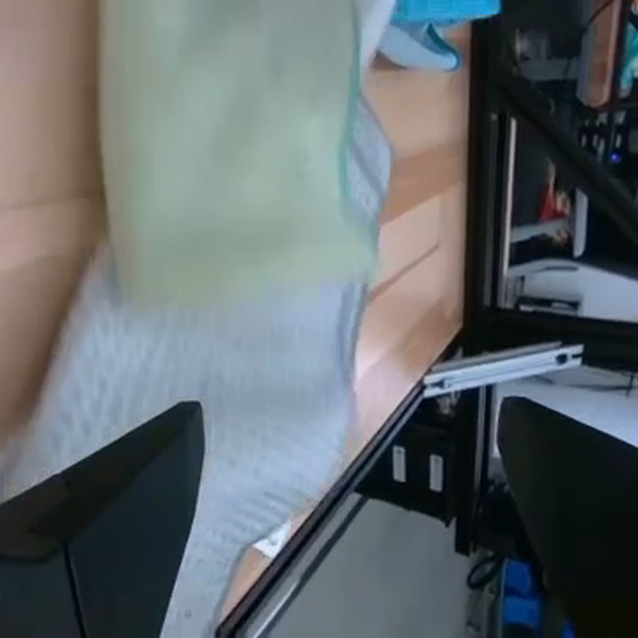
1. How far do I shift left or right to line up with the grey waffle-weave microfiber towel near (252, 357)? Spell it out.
Left three centimetres.
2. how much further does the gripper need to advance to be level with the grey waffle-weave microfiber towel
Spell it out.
Thirteen centimetres.
